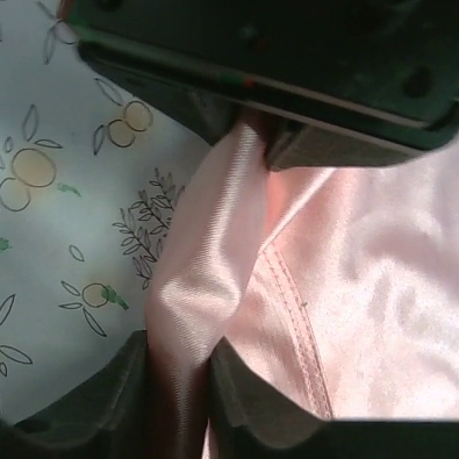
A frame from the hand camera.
Exercise: find the lateral displacement from the fingertips to the pale salmon cloth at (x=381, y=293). Measure in centimetres. No need to be exact.
Answer:
right: 8
Report the depth value at the pale salmon cloth. Measure in centimetres. No need to be exact. Number only.
Answer:
19
